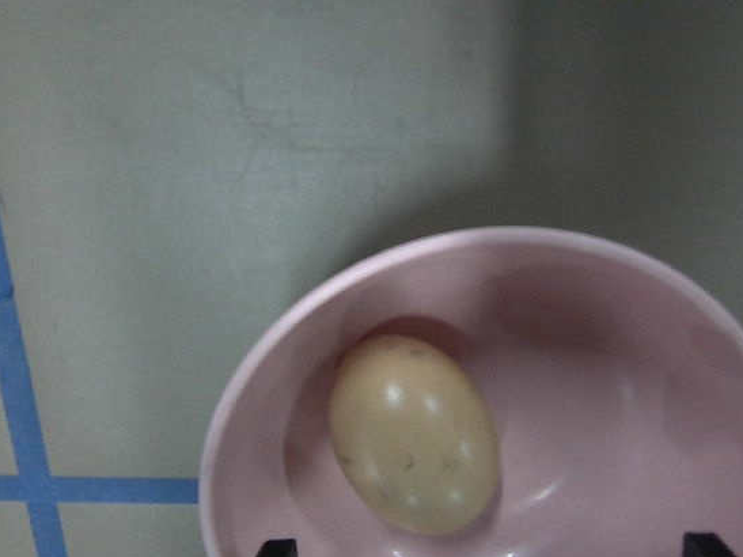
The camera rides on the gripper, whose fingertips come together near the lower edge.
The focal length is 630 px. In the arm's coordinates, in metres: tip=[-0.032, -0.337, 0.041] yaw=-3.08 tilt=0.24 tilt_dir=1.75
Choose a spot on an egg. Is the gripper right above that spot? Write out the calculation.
Egg: pixel (412, 431)
Where the gripper would land: (480, 527)
Gap right in the picture: about -0.017 m
Gap up in the picture: about 0.030 m
Picture right, in the arm's axes = (cos(yaw), sin(yaw)) = (cos(-3.08), sin(-3.08)) = (-0.998, -0.062)
Picture up, in the arm's axes = (-sin(yaw), cos(yaw)) = (0.062, -0.998)
Move = gap right * picture right + gap up * picture up = -0.017 * (-0.998, -0.062) + 0.030 * (0.062, -0.998) = (0.019, -0.029) m
Target = tip + move = (-0.032, -0.337) + (0.019, -0.029) = (-0.013, -0.366) m
Distance to move = sqrt(0.019^2 + (-0.029)^2) = 0.035 m
Lined up (within 0.02 m)? 0.035 >= 0.02, so no
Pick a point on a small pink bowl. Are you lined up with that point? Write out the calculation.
Small pink bowl: pixel (632, 398)
Where the gripper would land: (480, 527)
Gap right in the picture: about 0.045 m
Gap up in the picture: about 0.028 m
Picture right, in the arm's axes = (cos(yaw), sin(yaw)) = (cos(-3.08), sin(-3.08)) = (-0.998, -0.062)
Picture up, in the arm's axes = (-sin(yaw), cos(yaw)) = (0.062, -0.998)
Move = gap right * picture right + gap up * picture up = 0.045 * (-0.998, -0.062) + 0.028 * (0.062, -0.998) = (-0.043, -0.031) m
Target = tip + move = (-0.032, -0.337) + (-0.043, -0.031) = (-0.075, -0.368) m
Distance to move = sqrt((-0.043)^2 + (-0.031)^2) = 0.053 m
Lined up (within 0.02 m)? 0.053 >= 0.02, so no
